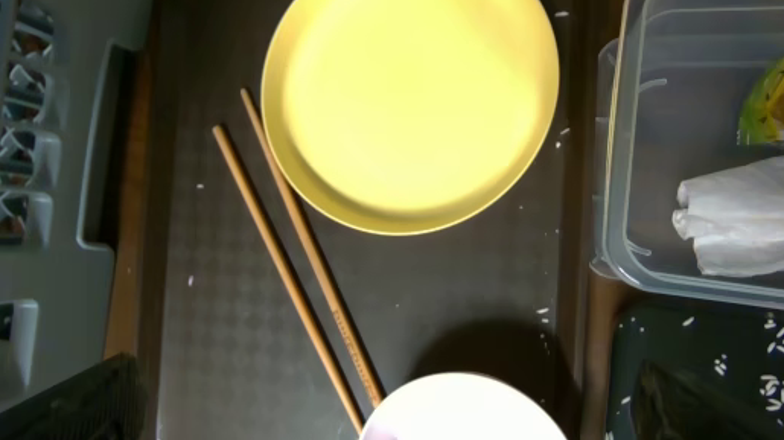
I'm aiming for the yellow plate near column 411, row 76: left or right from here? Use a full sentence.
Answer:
In the photo, the yellow plate near column 411, row 76 is found to the right of the gripper.
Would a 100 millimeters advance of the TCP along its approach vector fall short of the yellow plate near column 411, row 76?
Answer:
yes
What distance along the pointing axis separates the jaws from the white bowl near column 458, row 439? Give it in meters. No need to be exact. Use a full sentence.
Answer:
The axial distance from the jaws to the white bowl near column 458, row 439 is 0.14 meters.
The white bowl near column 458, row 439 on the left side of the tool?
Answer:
no
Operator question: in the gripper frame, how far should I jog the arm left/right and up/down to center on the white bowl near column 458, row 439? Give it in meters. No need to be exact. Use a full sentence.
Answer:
The sideways and vertical offset from the gripper's axis to the white bowl near column 458, row 439 is 0.05 meters right and 0.17 meters down.
